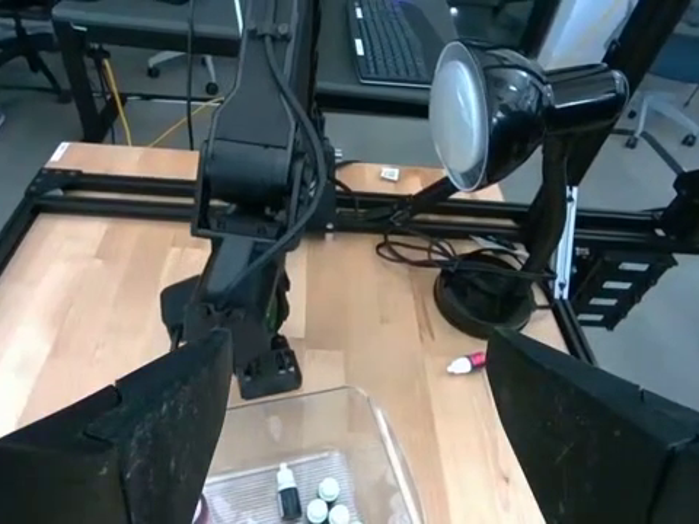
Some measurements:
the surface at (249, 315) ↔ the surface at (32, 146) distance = 238 centimeters.
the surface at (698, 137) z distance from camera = 296 centimeters.
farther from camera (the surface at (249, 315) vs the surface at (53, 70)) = The surface at (53, 70).
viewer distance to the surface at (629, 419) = 7 centimeters.
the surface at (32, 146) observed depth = 213 centimeters.
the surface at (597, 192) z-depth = 244 centimeters.
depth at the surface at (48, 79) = 245 centimeters.
